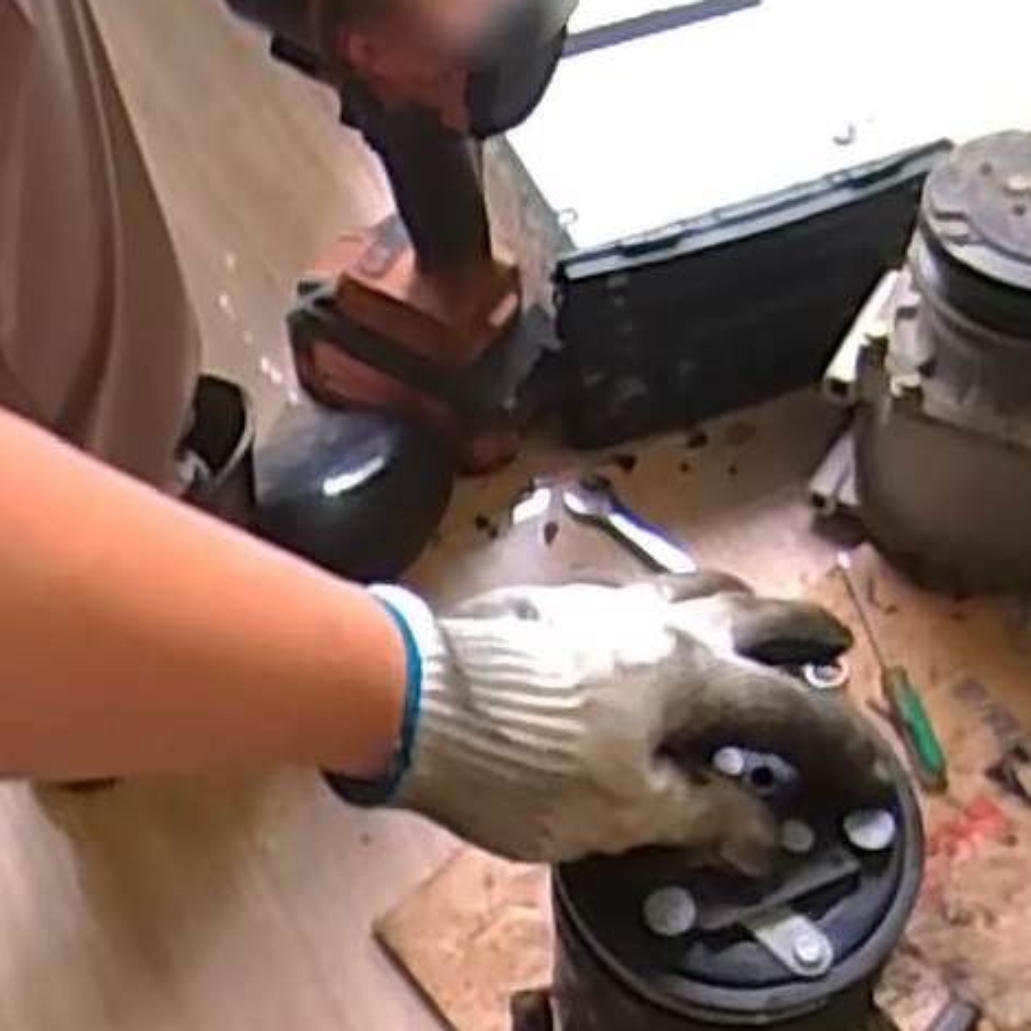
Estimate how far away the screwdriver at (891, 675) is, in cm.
74.9
